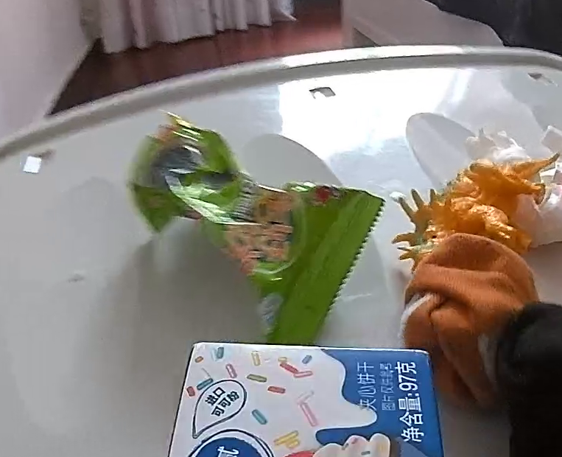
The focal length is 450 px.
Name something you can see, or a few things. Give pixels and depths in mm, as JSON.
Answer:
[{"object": "cloth", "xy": [465, 294], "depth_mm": 129}, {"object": "snack wrapper", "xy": [274, 228], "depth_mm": 177}]

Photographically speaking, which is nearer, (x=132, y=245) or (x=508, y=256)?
(x=508, y=256)

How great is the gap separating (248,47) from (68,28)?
2.294ft

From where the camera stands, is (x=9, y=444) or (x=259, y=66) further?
(x=259, y=66)

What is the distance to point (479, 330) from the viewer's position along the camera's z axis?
4.84 inches

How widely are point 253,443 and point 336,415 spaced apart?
17 millimetres

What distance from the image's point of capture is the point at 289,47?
5.372 feet

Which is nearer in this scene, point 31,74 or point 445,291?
point 445,291

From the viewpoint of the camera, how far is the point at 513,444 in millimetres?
101

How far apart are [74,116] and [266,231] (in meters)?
0.279

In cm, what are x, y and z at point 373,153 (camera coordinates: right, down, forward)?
(5.7, -4.8, 28.0)

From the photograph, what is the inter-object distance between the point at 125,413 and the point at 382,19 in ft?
4.103

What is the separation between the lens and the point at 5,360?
0.179 metres

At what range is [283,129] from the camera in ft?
1.023

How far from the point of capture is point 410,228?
0.731 feet

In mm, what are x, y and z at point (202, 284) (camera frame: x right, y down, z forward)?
(-36, 25, 204)

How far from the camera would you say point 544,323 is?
0.109m

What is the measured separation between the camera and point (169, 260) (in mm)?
219
